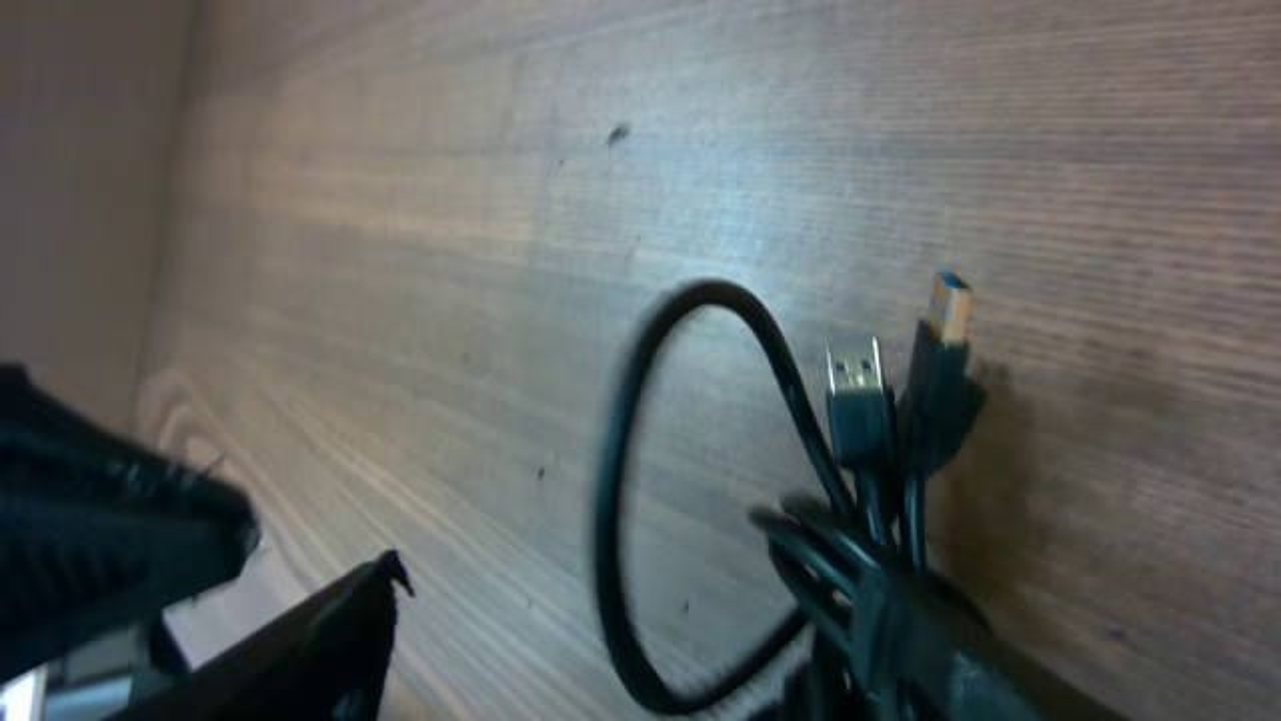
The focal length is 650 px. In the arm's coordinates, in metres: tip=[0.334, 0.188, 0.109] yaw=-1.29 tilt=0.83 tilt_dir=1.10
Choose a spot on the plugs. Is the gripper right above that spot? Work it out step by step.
Plugs: at (861, 401)
Spot straight below the gripper: (811, 540)
Offset right in the image ≈ 0.008 m
Offset up in the image ≈ 0.031 m
Image right, in the arm's axes = (cos(yaw), sin(yaw)) = (cos(-1.29), sin(-1.29)) = (0.277, -0.961)
Image up, in the arm's axes = (-sin(yaw), cos(yaw)) = (0.961, 0.277)
Move = offset right × image right + offset up × image up = 0.008 × (0.277, -0.961) + 0.031 × (0.961, 0.277) = (0.032, 0.001) m
Target = tip + move = (0.334, 0.188) + (0.032, 0.001) = (0.366, 0.189) m
Distance to move = √(0.032² + 0.001²) = 0.032 m
Lined up (within 0.02 m)? 0.032 ≥ 0.02, so no
